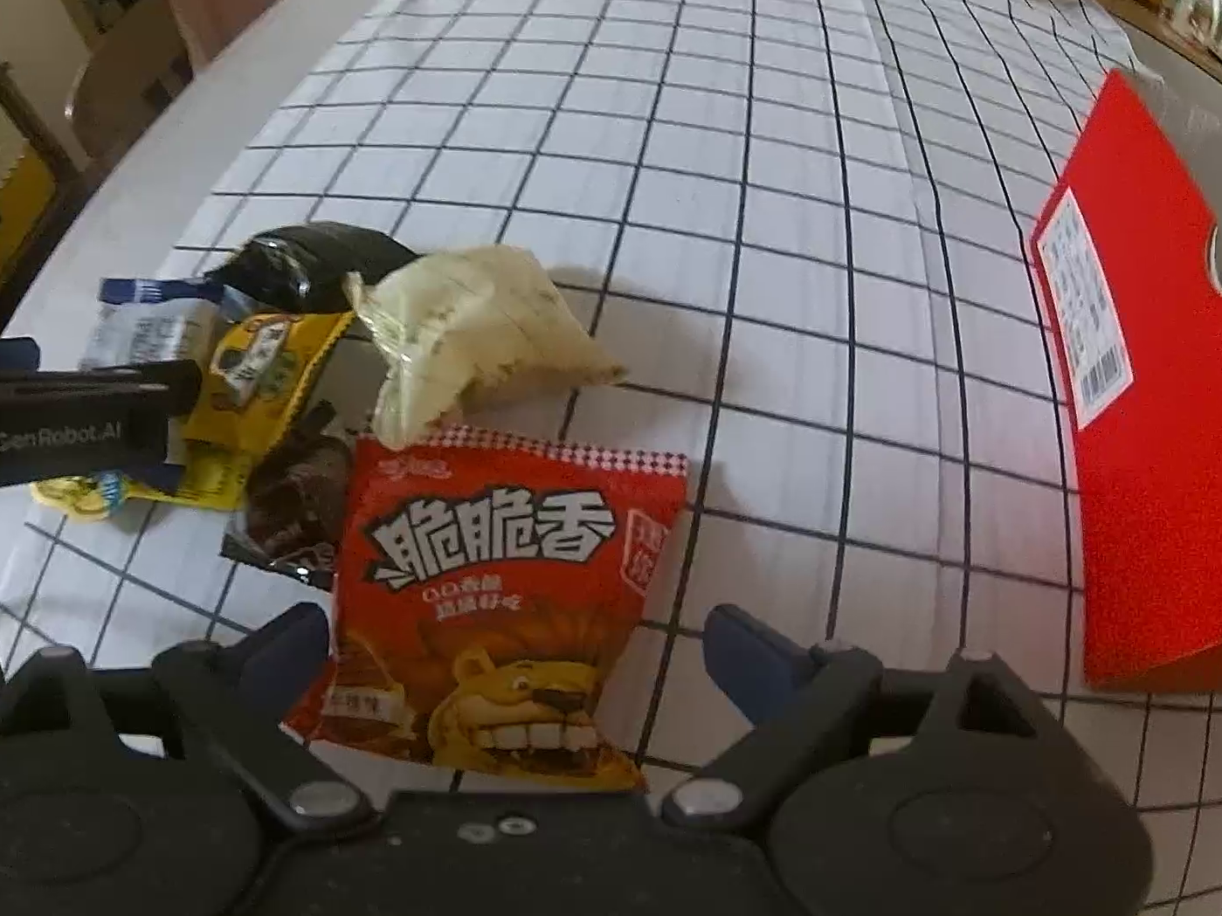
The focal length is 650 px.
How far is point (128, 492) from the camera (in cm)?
21.8
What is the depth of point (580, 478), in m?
0.19
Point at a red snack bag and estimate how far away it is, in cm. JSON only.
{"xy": [496, 568], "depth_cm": 16.8}
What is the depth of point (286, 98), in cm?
34.8
